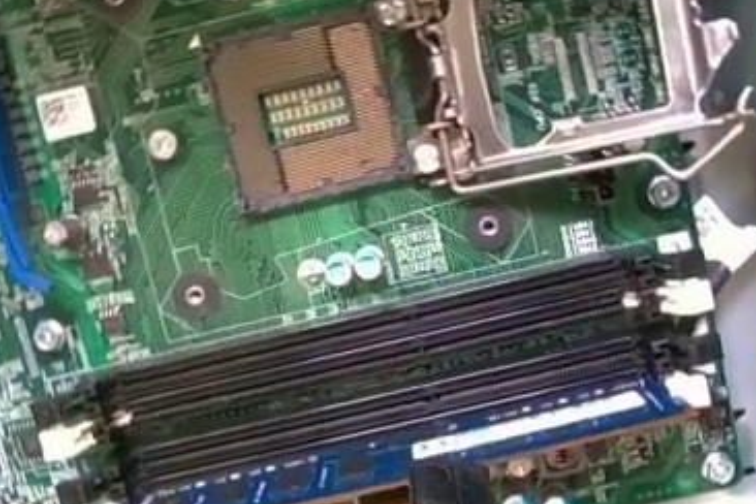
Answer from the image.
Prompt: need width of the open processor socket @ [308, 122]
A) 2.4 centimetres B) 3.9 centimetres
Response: B)

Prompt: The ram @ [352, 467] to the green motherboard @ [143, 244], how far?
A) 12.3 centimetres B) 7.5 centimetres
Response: B)

